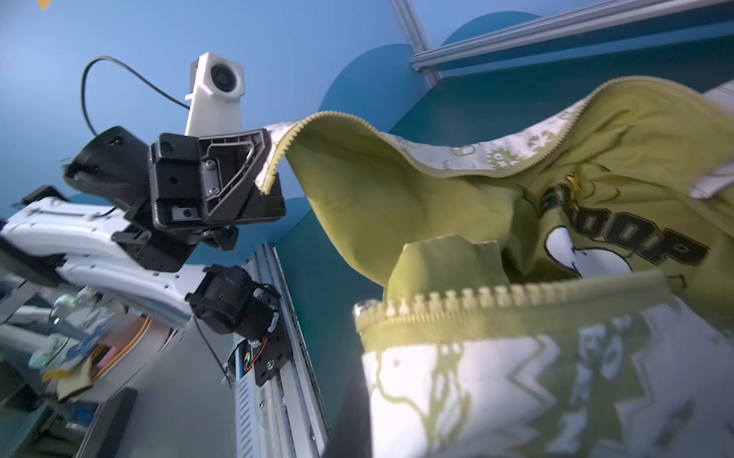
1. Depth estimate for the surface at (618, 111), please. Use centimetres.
~26cm
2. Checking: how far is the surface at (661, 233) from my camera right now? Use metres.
~0.25m
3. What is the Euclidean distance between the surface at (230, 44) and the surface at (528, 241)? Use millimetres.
~702mm
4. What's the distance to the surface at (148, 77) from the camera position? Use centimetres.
~55cm
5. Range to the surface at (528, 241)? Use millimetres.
~277mm
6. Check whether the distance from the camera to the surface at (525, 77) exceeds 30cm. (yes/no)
Yes
